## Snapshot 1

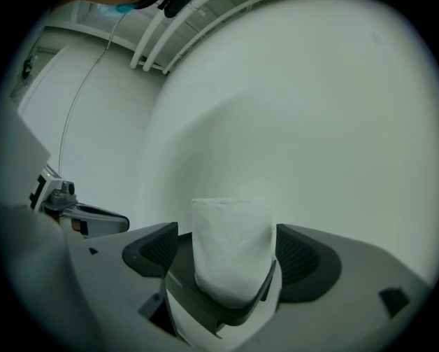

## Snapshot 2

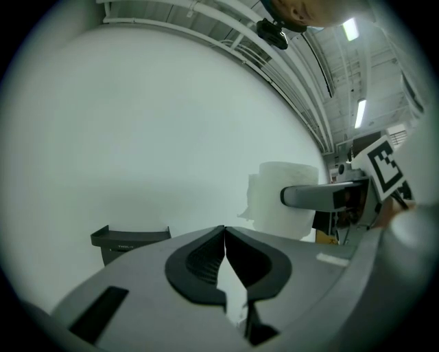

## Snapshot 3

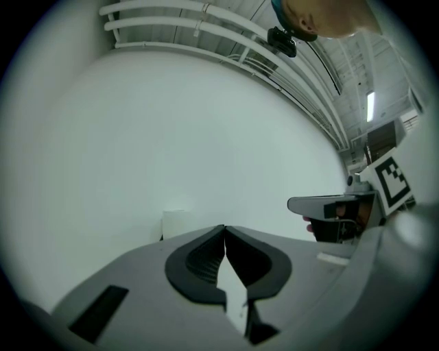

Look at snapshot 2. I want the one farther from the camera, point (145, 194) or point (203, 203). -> Point (203, 203).
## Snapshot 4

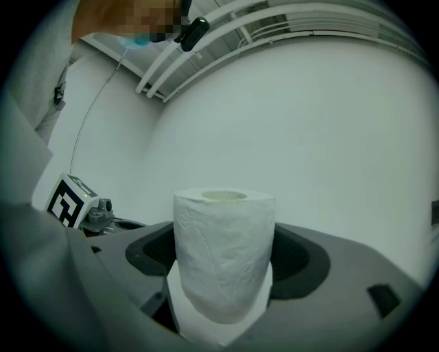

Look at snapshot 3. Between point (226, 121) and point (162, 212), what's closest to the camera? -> Point (162, 212).
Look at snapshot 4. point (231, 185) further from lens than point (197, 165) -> No.
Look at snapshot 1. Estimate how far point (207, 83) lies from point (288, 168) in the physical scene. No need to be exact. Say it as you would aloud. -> Thirty-nine centimetres.
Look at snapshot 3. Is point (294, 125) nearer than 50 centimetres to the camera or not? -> No.
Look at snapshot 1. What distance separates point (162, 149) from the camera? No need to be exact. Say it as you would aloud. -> Forty-five centimetres.
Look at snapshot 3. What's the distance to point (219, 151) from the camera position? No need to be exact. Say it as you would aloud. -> Forty-six centimetres.
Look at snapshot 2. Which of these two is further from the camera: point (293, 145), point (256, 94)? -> Point (293, 145).
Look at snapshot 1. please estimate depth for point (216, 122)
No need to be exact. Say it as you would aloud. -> Twenty-four centimetres.
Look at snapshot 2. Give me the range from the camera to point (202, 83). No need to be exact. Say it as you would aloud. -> Forty-six centimetres.
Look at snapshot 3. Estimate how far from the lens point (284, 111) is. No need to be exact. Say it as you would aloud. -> Ninety-four centimetres.
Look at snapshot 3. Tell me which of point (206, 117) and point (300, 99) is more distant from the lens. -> Point (300, 99).
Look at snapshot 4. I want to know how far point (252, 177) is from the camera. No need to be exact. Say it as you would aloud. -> Thirty-six centimetres.
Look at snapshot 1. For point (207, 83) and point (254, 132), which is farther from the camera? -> Point (207, 83).
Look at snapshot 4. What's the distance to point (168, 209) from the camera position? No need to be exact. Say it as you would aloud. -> Fifty-six centimetres.
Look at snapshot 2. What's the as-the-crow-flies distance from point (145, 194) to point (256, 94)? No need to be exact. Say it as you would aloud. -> One hundred six centimetres.
